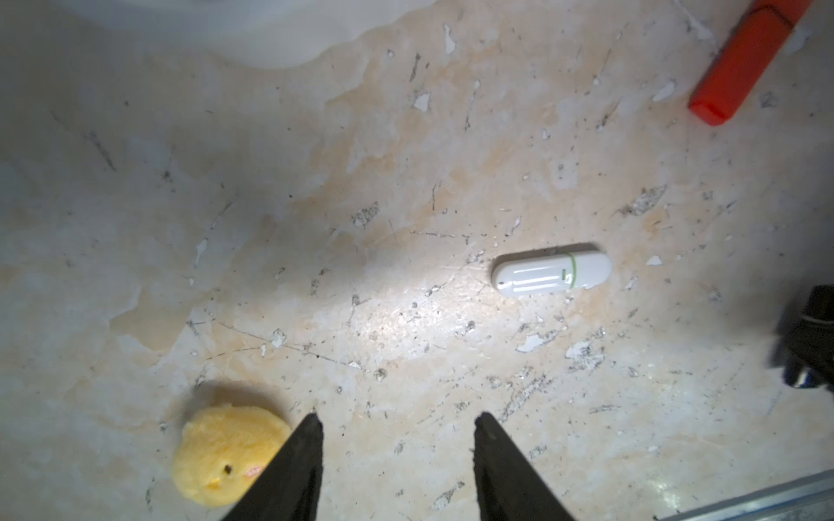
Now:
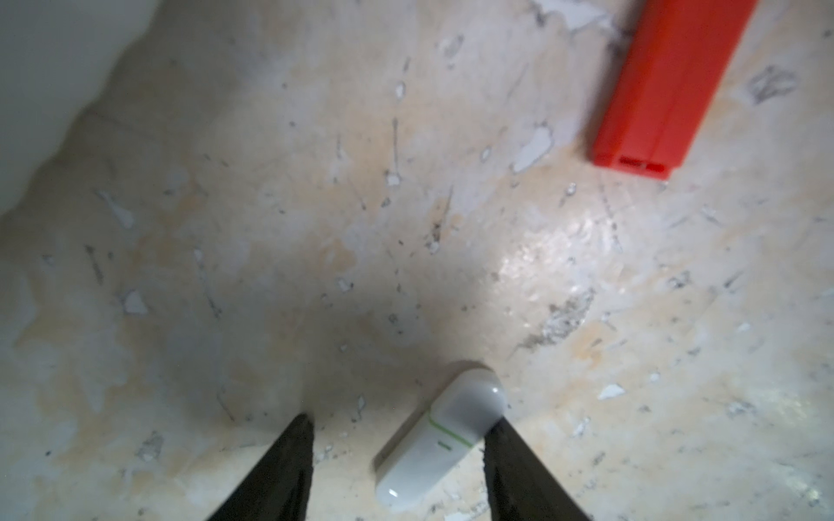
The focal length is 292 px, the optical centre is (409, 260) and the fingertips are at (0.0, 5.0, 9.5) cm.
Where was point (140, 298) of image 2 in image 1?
[428, 99]
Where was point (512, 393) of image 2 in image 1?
[603, 244]
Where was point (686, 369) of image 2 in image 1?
[695, 257]
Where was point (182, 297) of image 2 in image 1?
[452, 108]
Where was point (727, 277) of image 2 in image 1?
[729, 202]
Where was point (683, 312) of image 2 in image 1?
[704, 217]
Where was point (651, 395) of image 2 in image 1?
[674, 271]
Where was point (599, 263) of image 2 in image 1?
[674, 170]
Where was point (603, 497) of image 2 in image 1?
[626, 347]
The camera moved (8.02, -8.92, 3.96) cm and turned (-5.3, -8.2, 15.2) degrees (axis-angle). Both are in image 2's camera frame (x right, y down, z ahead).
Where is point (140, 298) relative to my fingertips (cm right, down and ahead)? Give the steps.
In image 1: (428, 99)
Lens distortion: small
With the camera's turn undone = (428, 99) rotated by (5.3, 8.2, -15.2) degrees = (422, 55)
Parallax in x = 422 − 140 = 282 px
Pixels from centre = 422 − 409 = 13 px
Depth = (focal length × move right − pixels from centre × move ahead) / parallax = (292 × 8.02 − 13 × 3.96) / 282 = (2341.84 − 51.48) / 282 = 2290.36 / 282 = 8.1 cm
Right of the camera = (x − centre x) × depth / focal length = (140 − 409) × 8.1 / 292 = -7.5 cm
Down from the camera = (y − centre y) × depth / focal length = (298 − 260) × 8.1 / 292 = 1.1 cm
Offset = (right, down, depth) − fingertips = (-7.5, 1.1, 8.1) − (0.0, 5.0, 9.5) = (-7.5, -3.9, -1.4) cm
Would closing now pinch that exact spot? no
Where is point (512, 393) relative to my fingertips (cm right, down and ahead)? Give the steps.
In image 1: (603, 244)
Lens distortion: small
With the camera's turn undone = (603, 244) rotated by (5.3, 8.2, -15.2) degrees = (657, 150)
Parallax in y = 150 − 393 = -243 px
Pixels from centre = 150 − 260 = -110 px
Depth = (focal length × move down − pixels from centre × move ahead) / parallax = (292 × (-8.92) − (-110) × 3.96) / (-243) = (-2604.64 − (-435.6)) / (-243) = -2169.04 / (-243) = 8.9 cm
Right of the camera ≈ 3.1 cm
Down from the camera ≈ 3.8 cm
Offset = (right, down, depth) − fingertips = (3.1, 3.8, 8.9) − (0.0, 5.0, 9.5) = (3.1, -1.2, -0.6) cm
Would closing now pinch that exact spot? maybe
